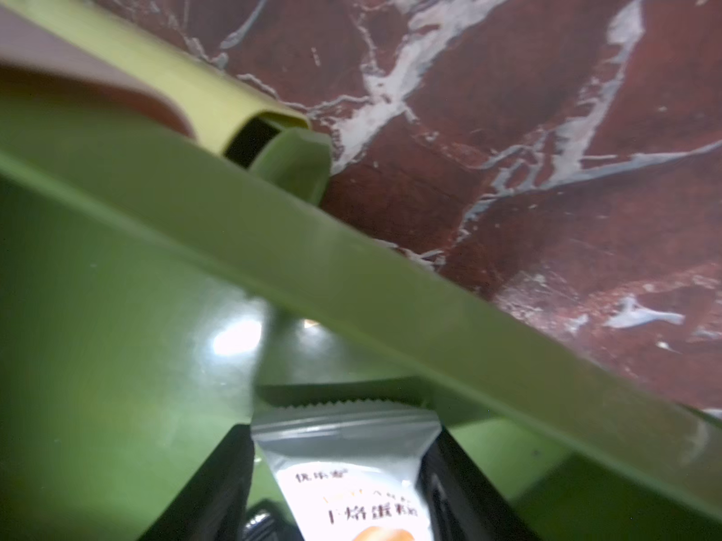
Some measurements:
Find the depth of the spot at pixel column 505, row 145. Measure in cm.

12.9 centimetres

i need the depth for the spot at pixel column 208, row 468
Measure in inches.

2.8 inches

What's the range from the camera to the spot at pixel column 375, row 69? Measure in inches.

5.0 inches

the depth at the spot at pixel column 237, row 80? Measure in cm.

13.9 centimetres

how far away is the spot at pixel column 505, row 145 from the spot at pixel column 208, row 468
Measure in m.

0.145 metres

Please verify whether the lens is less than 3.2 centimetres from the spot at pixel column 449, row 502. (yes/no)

No

